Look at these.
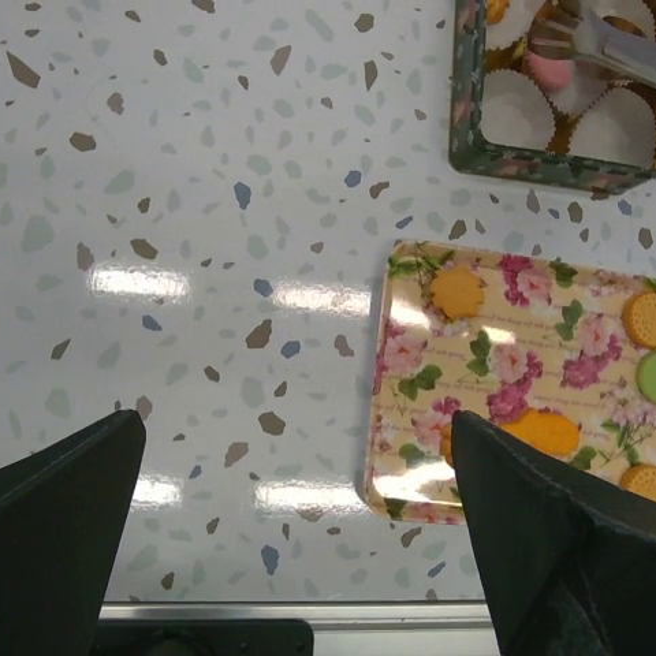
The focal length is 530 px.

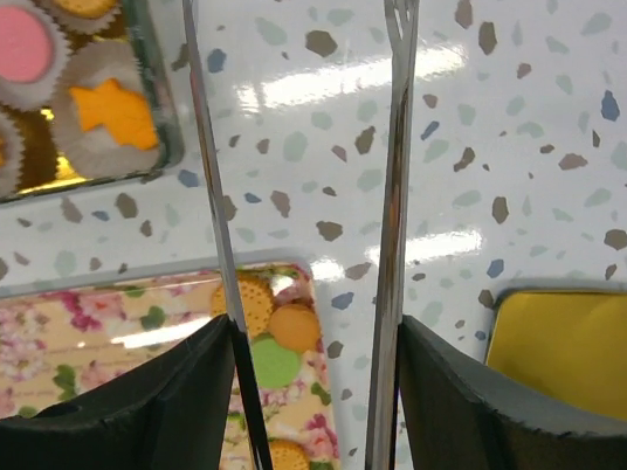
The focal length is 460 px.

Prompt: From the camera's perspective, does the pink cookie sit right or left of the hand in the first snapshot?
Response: right

